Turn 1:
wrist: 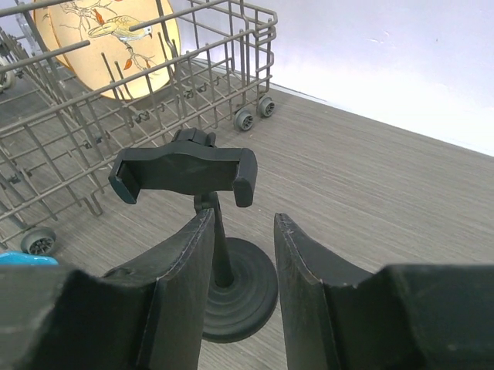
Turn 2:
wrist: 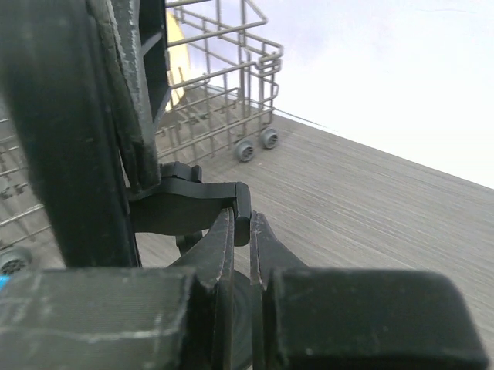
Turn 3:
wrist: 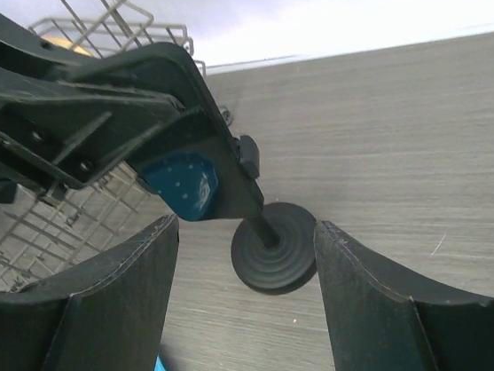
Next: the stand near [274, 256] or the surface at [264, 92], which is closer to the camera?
stand near [274, 256]

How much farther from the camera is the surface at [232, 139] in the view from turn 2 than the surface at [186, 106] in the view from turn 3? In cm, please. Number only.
34.0

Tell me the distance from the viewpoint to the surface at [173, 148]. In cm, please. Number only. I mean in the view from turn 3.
21.5

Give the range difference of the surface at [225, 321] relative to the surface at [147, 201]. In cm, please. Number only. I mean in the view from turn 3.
-14.6

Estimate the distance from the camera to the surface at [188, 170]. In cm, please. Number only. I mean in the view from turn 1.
16.5

